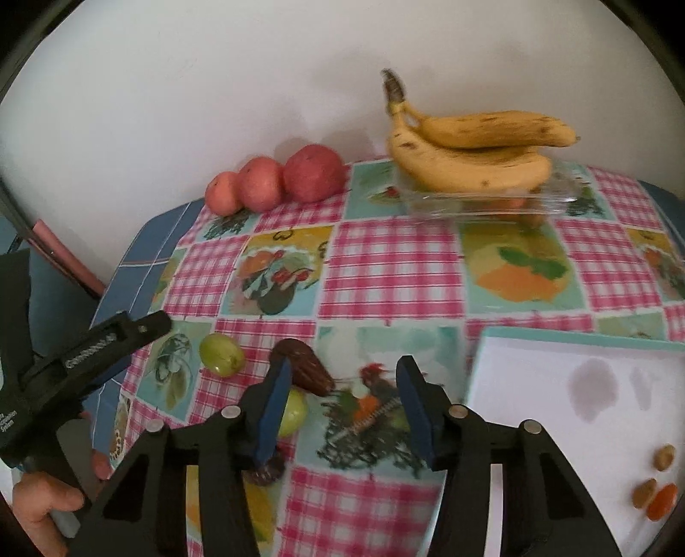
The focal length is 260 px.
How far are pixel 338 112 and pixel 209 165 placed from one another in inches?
10.27

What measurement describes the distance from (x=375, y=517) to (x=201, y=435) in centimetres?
14.8

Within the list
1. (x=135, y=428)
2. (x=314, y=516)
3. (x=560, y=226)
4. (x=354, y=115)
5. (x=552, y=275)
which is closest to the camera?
(x=314, y=516)

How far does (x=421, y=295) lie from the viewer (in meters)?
0.209

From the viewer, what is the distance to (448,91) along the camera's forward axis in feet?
0.779

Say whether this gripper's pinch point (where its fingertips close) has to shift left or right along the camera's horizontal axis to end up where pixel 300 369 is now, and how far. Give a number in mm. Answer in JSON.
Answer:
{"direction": "left", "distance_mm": 31}

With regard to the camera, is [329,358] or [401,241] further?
[401,241]

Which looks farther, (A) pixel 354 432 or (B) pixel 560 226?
(B) pixel 560 226

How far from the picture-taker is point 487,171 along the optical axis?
0.593 feet

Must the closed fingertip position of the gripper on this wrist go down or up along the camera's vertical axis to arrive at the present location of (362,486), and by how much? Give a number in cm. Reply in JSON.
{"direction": "down", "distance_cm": 9.9}

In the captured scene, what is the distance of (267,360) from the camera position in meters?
0.226

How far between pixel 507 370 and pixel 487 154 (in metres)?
0.200

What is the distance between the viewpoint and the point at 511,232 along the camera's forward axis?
0.215m

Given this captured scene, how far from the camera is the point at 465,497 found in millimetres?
42

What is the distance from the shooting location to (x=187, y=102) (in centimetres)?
29.2

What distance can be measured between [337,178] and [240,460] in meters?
0.312

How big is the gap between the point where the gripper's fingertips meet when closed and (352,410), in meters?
0.074

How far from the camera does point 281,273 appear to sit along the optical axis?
27.0 centimetres

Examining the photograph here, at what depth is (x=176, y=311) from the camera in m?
0.300

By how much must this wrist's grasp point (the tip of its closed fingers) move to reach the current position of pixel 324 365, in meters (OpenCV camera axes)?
(-0.015, 0.021, 0.078)

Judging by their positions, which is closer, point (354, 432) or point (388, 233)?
point (354, 432)

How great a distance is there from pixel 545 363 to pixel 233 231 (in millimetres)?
395

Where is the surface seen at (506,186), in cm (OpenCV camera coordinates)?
(14.1, -9.2, 17.7)

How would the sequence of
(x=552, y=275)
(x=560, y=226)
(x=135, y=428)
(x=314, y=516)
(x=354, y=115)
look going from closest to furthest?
(x=314, y=516) < (x=552, y=275) < (x=560, y=226) < (x=135, y=428) < (x=354, y=115)

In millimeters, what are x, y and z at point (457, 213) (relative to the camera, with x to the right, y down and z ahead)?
(102, -71, 207)

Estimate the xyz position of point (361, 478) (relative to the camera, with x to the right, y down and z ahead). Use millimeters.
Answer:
(14, 130, 153)

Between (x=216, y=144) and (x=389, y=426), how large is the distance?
474 mm
